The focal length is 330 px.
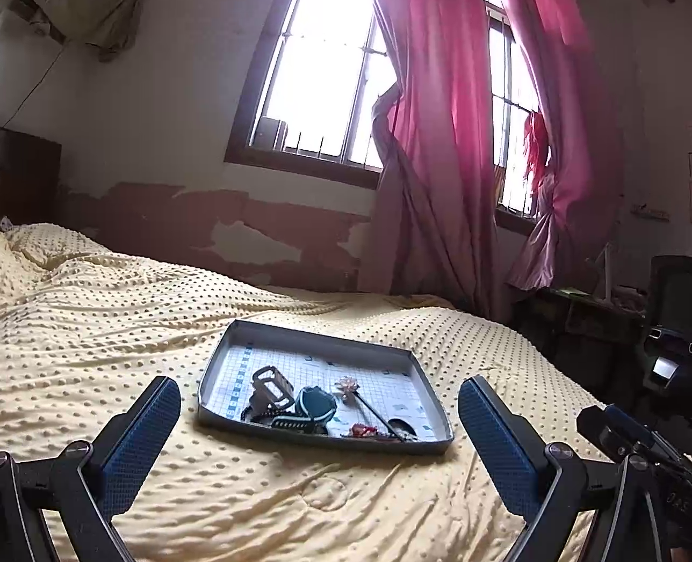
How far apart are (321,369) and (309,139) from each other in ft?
3.713

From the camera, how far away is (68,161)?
42.05 inches

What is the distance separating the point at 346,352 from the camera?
23.62 inches

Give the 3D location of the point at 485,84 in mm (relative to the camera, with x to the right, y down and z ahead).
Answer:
(626, -849, 1161)

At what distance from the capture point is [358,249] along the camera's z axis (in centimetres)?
134.4

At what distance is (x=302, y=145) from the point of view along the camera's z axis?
1.359 m

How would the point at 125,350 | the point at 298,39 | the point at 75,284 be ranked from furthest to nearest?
the point at 298,39, the point at 75,284, the point at 125,350

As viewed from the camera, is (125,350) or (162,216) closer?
(125,350)

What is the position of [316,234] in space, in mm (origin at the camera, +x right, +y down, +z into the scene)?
(-119, -186, 1315)

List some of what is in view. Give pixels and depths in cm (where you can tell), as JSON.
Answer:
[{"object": "bedspread", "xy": [46, 331], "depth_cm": 33.4}, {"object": "beige-strapped watch", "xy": [273, 382]}, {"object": "grey tray", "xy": [229, 353], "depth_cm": 51.2}, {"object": "flower-topped hair stick", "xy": [364, 402], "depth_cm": 46.7}, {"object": "teal watch", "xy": [316, 402], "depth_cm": 41.4}]

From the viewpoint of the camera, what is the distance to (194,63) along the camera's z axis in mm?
1111

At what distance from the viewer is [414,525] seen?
25.6 centimetres

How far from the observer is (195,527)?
196mm

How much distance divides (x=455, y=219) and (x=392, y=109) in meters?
0.562

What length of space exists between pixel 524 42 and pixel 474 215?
3.617ft

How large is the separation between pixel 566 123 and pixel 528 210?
551 millimetres

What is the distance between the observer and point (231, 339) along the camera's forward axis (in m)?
0.538
